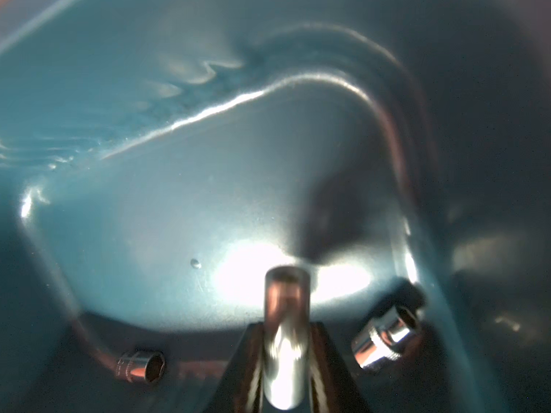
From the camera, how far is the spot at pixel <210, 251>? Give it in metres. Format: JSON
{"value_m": 0.130}
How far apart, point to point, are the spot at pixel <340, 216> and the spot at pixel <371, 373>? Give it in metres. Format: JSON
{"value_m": 0.076}
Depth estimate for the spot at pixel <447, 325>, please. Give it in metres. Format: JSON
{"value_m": 0.096}
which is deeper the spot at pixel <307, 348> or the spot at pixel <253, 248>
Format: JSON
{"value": "spot at pixel <253, 248>"}
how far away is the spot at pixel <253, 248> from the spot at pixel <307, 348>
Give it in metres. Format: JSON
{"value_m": 0.051}
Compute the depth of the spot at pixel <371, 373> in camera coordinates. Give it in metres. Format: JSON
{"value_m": 0.121}
